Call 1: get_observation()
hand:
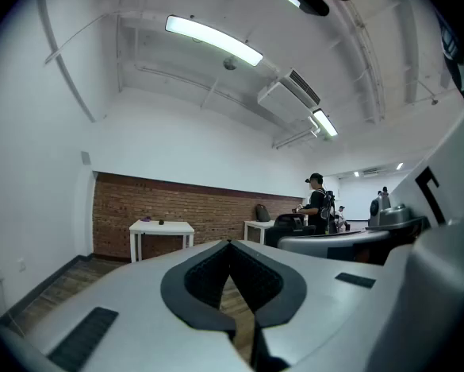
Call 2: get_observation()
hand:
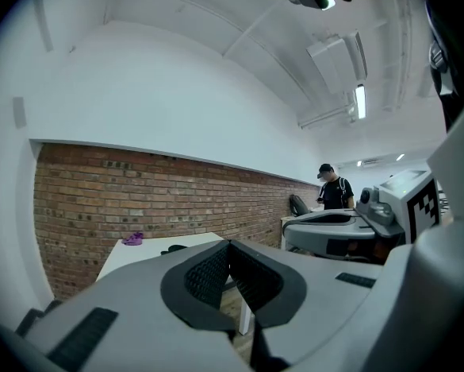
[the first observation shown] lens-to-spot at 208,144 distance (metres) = 2.12
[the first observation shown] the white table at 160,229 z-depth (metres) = 1.32
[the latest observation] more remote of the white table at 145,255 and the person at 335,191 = person
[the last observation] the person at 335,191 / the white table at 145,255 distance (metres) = 2.23
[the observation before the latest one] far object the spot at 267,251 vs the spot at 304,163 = spot at 304,163
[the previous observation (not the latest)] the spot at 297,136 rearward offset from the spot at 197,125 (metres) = 0.68
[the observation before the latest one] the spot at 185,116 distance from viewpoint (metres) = 1.92
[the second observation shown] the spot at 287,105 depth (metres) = 2.26
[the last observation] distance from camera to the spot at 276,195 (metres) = 1.88
